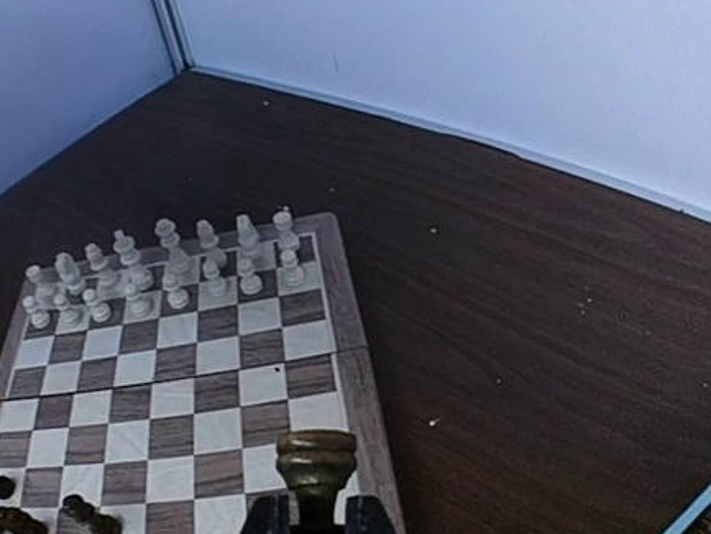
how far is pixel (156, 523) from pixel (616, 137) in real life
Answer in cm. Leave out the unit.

49.3

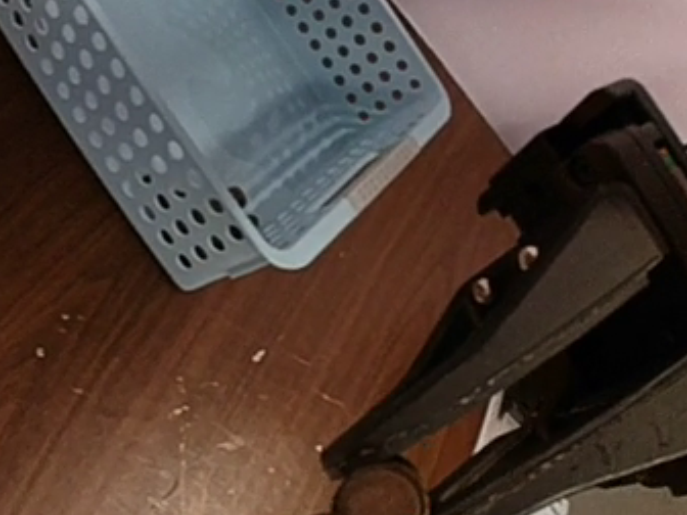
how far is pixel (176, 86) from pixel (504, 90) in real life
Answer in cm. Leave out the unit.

39.9

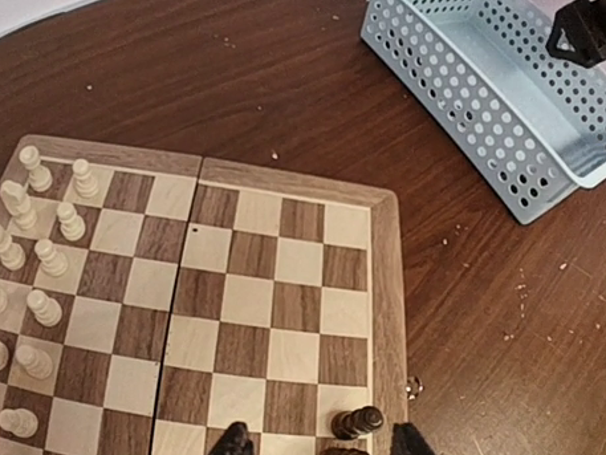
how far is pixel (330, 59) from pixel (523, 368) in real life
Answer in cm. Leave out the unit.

33.5

